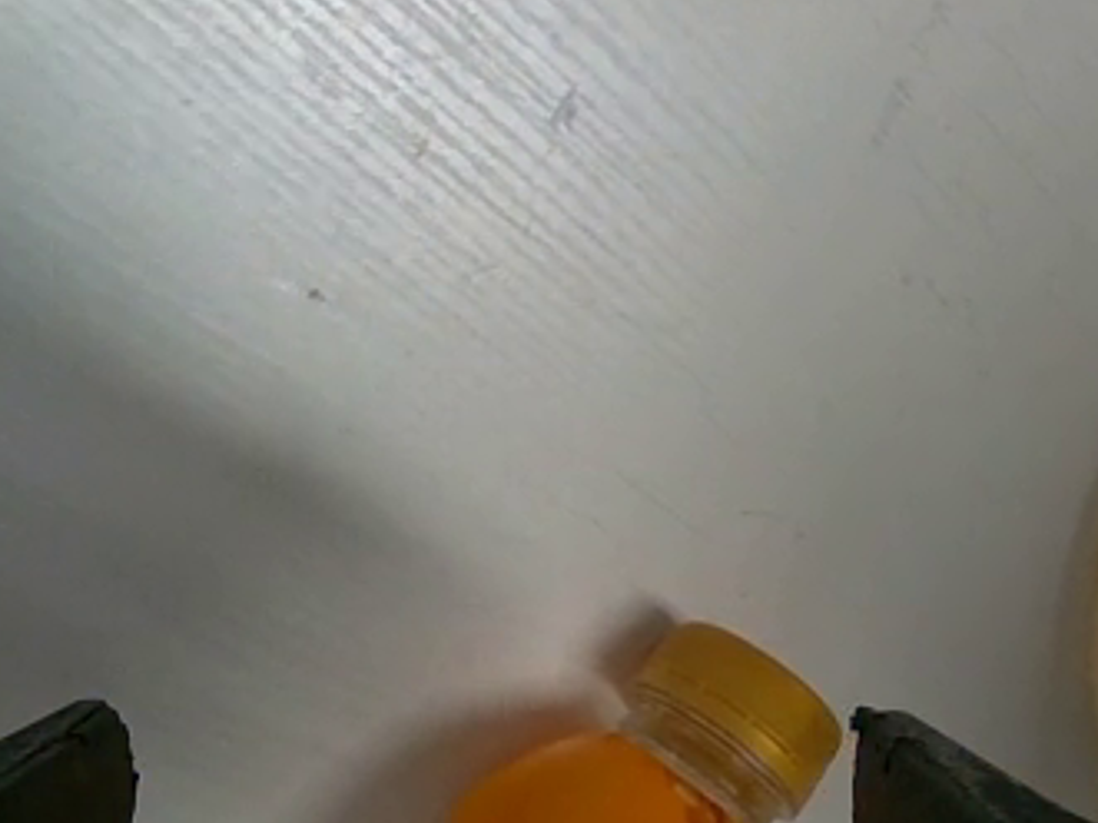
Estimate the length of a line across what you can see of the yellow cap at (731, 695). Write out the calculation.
True size ≈ 3.8 cm
Edges: (660, 644), (827, 765)
Apparent size = √((827 - 660)² + (765 - 644)²) = 206 px
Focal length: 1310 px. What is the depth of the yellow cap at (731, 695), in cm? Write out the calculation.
Depth = focal length × true size / apparent size = 1310 × 3.8 / 206 = 24.2 cm
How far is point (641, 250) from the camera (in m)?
0.232
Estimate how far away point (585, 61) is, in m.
0.216
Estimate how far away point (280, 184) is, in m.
0.205
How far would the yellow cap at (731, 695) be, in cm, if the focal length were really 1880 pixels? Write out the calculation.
Depth = focal length × true size / apparent size = 1880 × 3.8 / 206 = 34.7 cm
